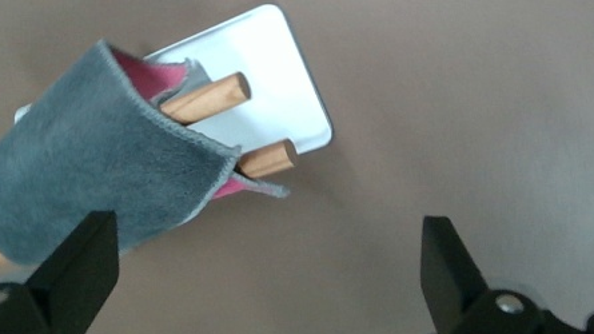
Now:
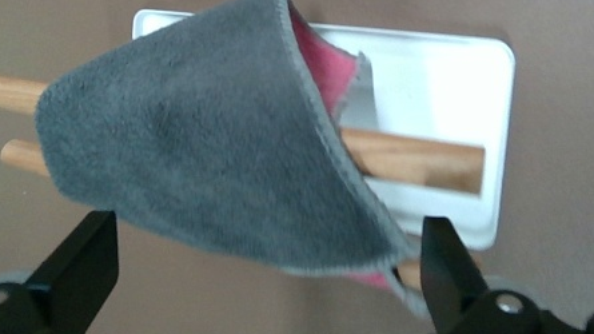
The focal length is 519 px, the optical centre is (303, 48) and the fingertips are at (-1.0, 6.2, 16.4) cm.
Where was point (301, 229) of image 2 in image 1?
[168, 177]
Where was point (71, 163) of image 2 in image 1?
[8, 231]
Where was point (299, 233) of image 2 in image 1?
[169, 180]
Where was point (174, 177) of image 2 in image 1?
[79, 194]
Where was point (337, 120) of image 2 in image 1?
[156, 102]
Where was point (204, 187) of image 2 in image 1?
[102, 189]
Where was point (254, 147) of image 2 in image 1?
[112, 143]
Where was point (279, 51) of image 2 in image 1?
[114, 82]
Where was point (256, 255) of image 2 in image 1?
[164, 218]
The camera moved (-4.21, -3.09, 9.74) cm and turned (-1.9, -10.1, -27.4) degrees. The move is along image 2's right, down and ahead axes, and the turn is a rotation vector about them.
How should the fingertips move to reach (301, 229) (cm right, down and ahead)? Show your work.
Match in image 1: (168, 177)
Lens distortion: small
Corrected for the turn = (168, 177) rotated by (1.9, 10.1, 27.4) degrees = (222, 103)
Shift in y = 103 - 229 = -126 px
Pixels from centre = 103 - 48 = 55 px
Depth = (focal length * move down - pixels from centre * move ahead) / shift = (519 * (-3.09) - 55 * 9.74) / (-126) = (-1603.71 - 535.7) / (-126) = -2139.41 / (-126) = 17.0 cm
Right of the camera = (x - centre x) * depth / focal length = (301 - 303) * 17.0 / 519 = -0.1 cm
Down from the camera = (y - centre y) * depth / focal length = (229 - 48) * 17.0 / 519 = 5.9 cm
Offset = (right, down, depth) - fingertips = (-0.1, 5.9, 17.0) - (-1.0, 6.2, 16.4) = (0.9, -0.3, 0.6) cm
Between the fingers? maybe
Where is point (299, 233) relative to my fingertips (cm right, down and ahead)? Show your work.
Match in image 1: (169, 180)
Lens distortion: small
Corrected for the turn = (169, 180) rotated by (1.9, 10.1, 27.4) degrees = (221, 106)
Shift in y = 106 - 233 = -127 px
Pixels from centre = 106 - 48 = 58 px
Depth = (focal length * move down - pixels from centre * move ahead) / shift = (519 * (-3.09) - 58 * 9.74) / (-127) = (-1603.71 - 564.92) / (-127) = -2168.63 / (-127) = 17.1 cm
Right of the camera = (x - centre x) * depth / focal length = (299 - 303) * 17.1 / 519 = -0.1 cm
Down from the camera = (y - centre y) * depth / focal length = (233 - 48) * 17.1 / 519 = 6.1 cm
Offset = (right, down, depth) - fingertips = (-0.1, 6.1, 17.1) - (-1.0, 6.2, 16.4) = (0.9, -0.1, 0.7) cm
Between the fingers? maybe
